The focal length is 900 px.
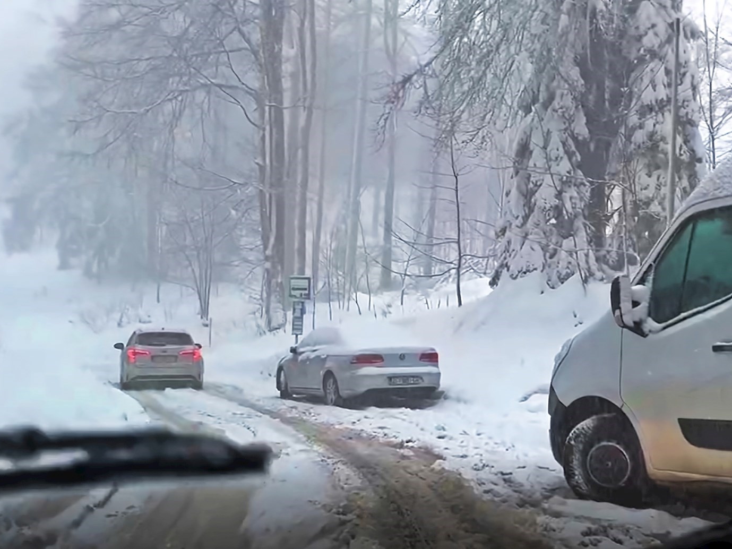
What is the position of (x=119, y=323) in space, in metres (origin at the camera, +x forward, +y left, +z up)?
(4.99, 1.36, -0.27)

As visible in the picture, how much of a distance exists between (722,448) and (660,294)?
36.9 inches

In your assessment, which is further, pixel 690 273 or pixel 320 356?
pixel 320 356

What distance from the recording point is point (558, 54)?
31.0 ft

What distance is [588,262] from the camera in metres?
8.89

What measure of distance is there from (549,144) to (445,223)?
1.53m

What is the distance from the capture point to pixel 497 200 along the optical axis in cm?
1042

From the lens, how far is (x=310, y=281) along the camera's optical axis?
30.4 ft

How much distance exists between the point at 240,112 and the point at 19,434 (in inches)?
129

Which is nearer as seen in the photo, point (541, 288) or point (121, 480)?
point (121, 480)

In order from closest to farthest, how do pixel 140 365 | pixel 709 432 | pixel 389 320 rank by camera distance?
pixel 709 432
pixel 140 365
pixel 389 320

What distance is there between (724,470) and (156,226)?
329cm

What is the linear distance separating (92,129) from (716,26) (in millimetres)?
6106

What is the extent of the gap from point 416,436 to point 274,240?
95.7 inches

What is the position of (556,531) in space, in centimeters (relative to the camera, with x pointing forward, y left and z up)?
(339, -72, -98)

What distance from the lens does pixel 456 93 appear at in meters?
9.42

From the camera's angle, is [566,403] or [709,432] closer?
[709,432]

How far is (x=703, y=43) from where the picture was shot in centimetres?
828

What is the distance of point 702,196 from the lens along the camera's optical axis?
452cm

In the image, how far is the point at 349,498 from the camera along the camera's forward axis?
3.85 metres

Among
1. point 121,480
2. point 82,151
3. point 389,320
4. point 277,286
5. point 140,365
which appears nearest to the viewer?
point 121,480

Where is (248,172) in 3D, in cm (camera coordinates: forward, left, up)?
(629, 82, 71)

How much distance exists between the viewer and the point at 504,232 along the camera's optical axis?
10732mm
